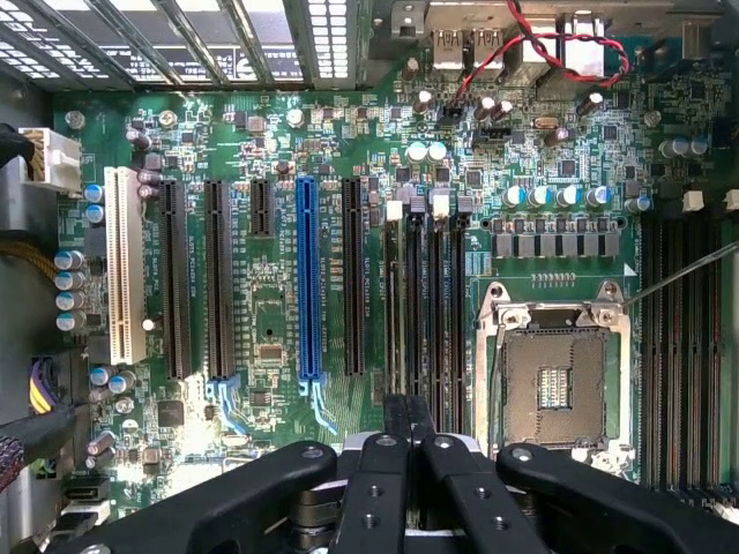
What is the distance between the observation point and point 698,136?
0.219 metres

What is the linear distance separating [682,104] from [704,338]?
115 mm

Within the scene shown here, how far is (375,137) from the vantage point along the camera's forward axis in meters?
0.213

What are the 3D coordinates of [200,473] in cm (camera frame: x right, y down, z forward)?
(-8.0, 9.1, 21.5)

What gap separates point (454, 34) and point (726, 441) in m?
0.236

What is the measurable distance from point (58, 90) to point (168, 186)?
0.069 m

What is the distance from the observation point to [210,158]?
21.1 centimetres

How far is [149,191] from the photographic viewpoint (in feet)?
0.654

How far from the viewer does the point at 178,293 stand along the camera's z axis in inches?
8.05

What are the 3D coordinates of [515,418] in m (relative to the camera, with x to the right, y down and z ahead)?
(0.071, 0.066, 0.218)

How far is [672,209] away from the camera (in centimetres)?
20.6

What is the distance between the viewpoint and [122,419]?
0.700 ft

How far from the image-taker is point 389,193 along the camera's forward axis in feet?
0.703

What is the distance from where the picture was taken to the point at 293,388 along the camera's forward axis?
0.709 ft

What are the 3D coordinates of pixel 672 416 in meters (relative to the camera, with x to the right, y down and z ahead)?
(0.150, 0.066, 0.221)

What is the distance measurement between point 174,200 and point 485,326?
0.153m

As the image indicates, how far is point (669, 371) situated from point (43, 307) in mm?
297

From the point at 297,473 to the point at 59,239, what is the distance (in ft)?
0.595
